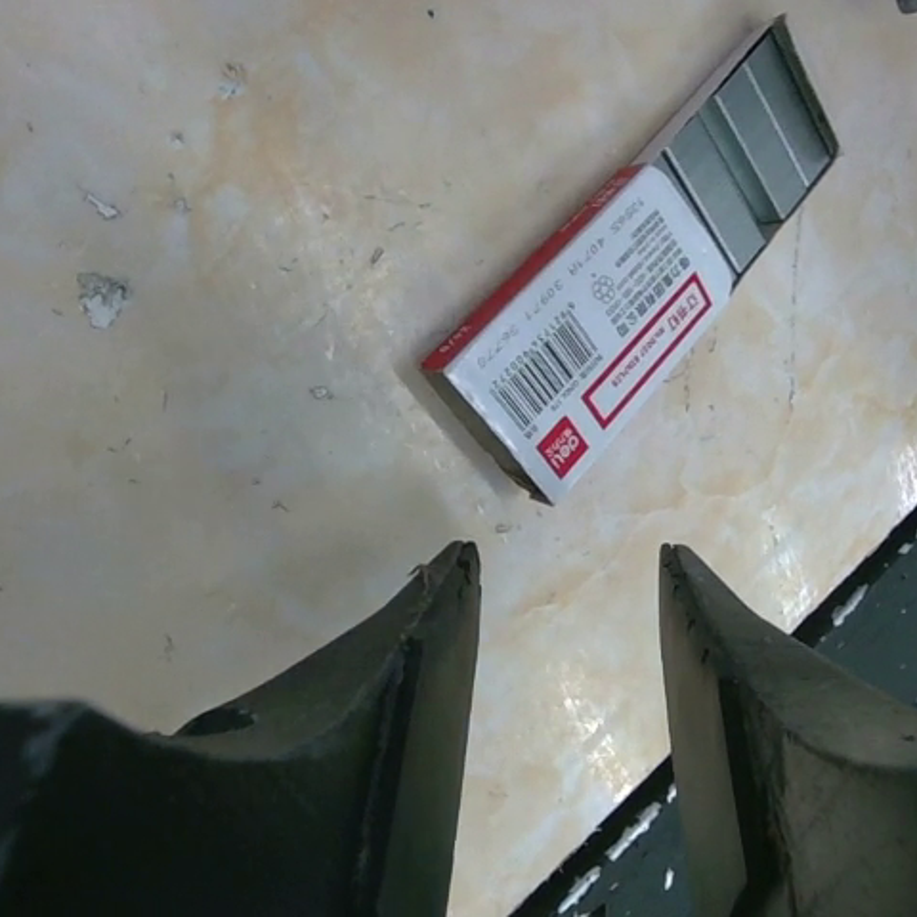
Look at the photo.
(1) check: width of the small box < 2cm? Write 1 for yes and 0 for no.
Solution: 0
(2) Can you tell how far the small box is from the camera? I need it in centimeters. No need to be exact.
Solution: 17cm
